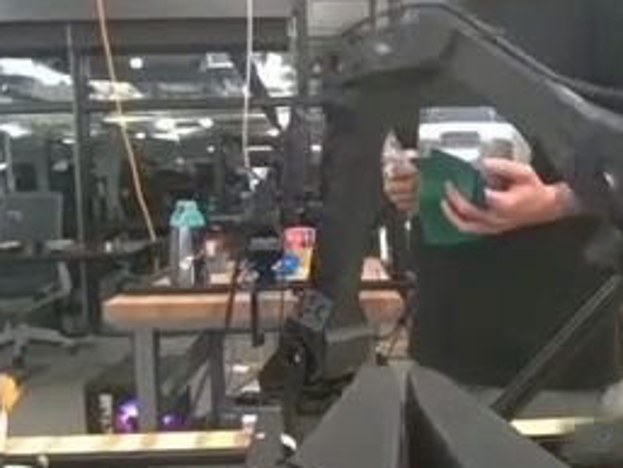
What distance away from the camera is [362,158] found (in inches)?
26.87

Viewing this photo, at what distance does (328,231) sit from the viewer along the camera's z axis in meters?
0.701

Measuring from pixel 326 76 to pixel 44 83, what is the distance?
391.9 cm

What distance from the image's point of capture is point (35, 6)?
4.262m

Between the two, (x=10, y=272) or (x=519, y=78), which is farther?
(x=10, y=272)

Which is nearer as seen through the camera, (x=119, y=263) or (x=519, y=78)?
(x=519, y=78)

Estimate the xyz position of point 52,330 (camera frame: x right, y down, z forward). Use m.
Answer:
(-1.375, 0.520, 4.219)

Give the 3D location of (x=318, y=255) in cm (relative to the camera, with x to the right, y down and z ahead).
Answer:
(0.7, 2.0, 70.9)

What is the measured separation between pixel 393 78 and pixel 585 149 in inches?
7.34

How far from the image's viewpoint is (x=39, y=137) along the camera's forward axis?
13.984 ft

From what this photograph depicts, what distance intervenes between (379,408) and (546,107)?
49.8cm

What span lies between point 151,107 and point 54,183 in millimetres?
654

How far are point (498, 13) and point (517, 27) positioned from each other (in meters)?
0.035

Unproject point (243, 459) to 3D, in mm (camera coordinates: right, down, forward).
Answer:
(-67, 224, 774)

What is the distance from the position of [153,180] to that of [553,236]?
3.469 meters

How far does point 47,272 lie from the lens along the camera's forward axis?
4.178 meters

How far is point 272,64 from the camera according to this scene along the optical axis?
419.4 centimetres

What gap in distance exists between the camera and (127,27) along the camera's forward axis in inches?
167.19

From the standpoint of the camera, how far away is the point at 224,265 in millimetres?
2120

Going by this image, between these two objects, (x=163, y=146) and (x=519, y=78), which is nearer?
(x=519, y=78)

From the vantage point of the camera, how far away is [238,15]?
420.6 cm
